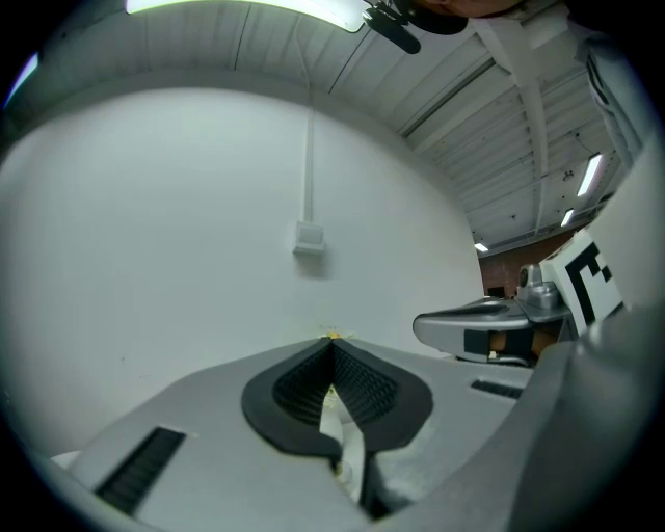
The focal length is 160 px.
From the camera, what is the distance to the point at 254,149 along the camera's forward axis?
453 millimetres

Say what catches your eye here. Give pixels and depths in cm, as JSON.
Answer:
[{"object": "small box", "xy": [309, 238], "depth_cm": 43.3}]

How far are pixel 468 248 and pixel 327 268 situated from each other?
1557 mm

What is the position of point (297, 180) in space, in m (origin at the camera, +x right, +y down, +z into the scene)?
(-0.127, -0.302, 0.510)

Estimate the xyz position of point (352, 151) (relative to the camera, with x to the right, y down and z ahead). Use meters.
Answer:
(0.099, -0.589, 0.703)

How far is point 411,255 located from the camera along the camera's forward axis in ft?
2.378

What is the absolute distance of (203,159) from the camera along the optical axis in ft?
1.190

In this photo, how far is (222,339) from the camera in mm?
317

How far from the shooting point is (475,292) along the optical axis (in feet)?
3.818

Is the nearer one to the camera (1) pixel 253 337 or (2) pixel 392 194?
(1) pixel 253 337

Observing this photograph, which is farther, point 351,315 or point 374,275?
point 374,275

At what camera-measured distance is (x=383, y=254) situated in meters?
0.626

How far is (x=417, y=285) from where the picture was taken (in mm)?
697

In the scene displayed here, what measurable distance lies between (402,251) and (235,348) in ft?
2.382

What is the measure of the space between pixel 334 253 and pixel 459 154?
2016 millimetres

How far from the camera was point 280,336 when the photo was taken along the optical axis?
1.255 feet

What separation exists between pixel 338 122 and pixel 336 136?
0.582 ft

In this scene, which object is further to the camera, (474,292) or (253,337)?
(474,292)
